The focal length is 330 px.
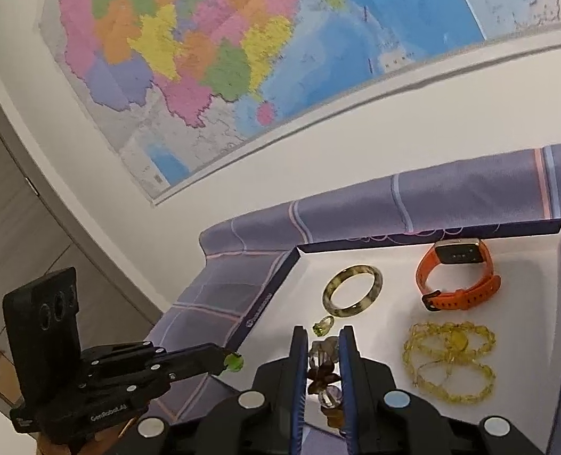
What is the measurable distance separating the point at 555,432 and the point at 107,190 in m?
1.155

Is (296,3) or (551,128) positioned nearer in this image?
(551,128)

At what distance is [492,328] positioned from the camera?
0.186 meters

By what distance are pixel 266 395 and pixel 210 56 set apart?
16.67 inches

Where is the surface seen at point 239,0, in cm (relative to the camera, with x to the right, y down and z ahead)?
(-5.5, -26.0, 30.7)

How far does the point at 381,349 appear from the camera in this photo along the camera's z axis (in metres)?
0.239

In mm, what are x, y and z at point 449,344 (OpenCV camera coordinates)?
(119, 82, 198)

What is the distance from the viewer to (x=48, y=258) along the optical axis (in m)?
1.211

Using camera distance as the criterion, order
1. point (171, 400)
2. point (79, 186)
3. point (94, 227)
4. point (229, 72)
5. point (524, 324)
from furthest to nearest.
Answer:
point (94, 227)
point (79, 186)
point (229, 72)
point (171, 400)
point (524, 324)

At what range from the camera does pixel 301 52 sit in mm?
322

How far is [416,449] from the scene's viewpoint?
0.050 m

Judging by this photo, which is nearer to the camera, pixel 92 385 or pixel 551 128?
pixel 92 385

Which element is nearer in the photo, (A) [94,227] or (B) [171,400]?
(B) [171,400]

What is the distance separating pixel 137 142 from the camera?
0.652m

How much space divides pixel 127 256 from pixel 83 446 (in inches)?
53.94

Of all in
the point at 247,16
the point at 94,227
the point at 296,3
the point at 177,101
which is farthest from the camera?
the point at 94,227

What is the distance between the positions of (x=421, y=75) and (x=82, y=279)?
1.528m

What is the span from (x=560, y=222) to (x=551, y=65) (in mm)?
141

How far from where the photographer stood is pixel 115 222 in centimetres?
116.0

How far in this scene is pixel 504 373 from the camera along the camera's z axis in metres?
0.156

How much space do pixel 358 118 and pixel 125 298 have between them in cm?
144.7

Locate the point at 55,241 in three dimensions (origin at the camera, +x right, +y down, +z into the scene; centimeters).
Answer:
(-104.3, 3.9, 124.5)

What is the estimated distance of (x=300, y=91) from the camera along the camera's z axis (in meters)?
0.360
